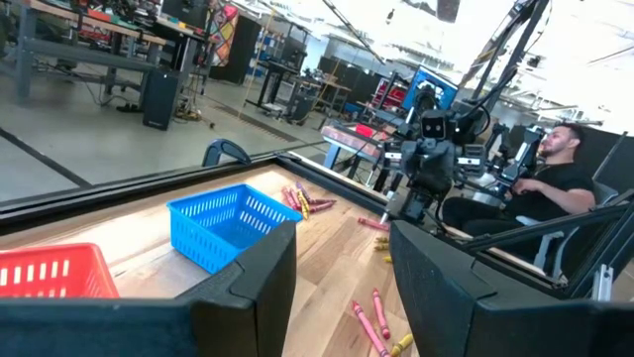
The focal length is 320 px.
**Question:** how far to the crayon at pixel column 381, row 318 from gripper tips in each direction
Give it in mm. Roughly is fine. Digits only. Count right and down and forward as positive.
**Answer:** [67, 240, 219]

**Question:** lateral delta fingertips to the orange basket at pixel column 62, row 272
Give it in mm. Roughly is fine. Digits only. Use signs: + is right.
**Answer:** -213

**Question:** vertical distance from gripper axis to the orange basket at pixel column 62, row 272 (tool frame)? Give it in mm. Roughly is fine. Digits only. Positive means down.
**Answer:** 97

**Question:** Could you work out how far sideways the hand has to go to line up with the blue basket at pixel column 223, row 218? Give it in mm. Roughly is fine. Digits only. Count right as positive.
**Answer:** -150

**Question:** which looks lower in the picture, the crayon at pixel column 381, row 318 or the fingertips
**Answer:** the crayon at pixel column 381, row 318

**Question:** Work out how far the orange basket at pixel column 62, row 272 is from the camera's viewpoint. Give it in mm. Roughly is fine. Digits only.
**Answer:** 250

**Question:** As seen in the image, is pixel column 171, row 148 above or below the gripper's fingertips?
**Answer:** above

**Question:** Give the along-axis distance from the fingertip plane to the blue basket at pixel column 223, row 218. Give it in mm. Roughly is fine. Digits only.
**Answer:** 322

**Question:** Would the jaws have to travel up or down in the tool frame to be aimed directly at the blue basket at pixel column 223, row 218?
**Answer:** down

